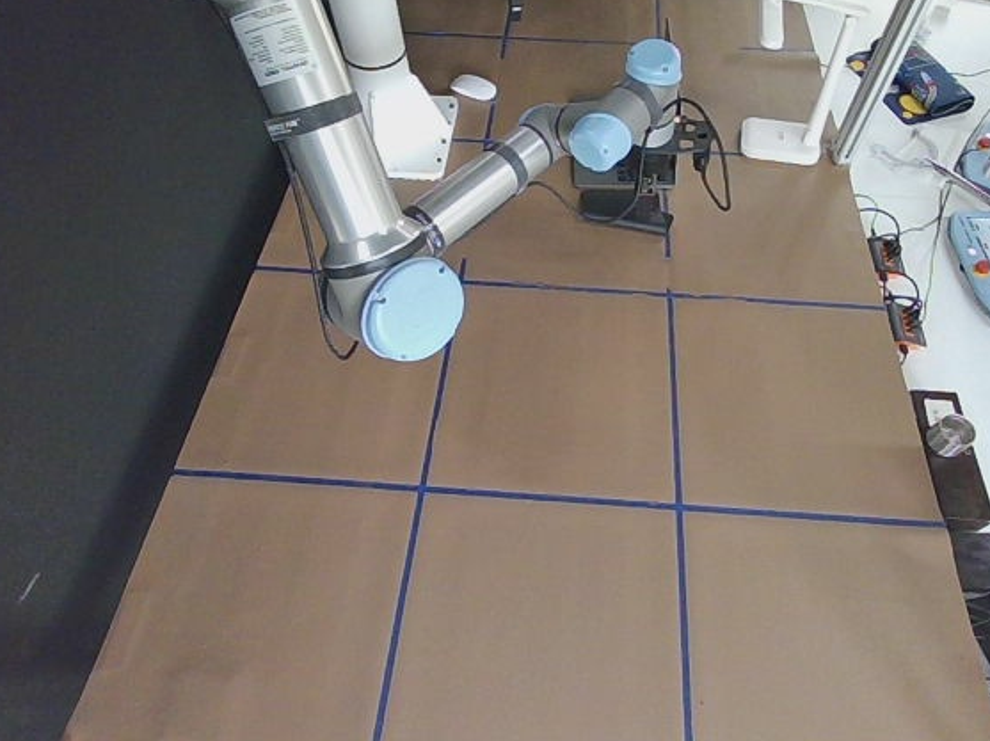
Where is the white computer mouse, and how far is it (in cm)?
(473, 86), 156.7 cm
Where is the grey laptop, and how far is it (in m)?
(649, 164), 1.043 m
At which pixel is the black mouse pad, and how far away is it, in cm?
(646, 212), 109.9 cm
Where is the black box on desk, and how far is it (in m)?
(950, 436), 1.079 m
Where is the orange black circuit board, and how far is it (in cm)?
(886, 251), 138.3 cm
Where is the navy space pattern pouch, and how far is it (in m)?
(919, 87), 1.726 m
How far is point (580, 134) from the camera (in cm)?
87.8
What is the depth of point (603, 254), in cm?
129.5
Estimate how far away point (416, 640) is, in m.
0.902
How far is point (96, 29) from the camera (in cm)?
89.5
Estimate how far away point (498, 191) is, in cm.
92.1
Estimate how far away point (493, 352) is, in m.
1.163
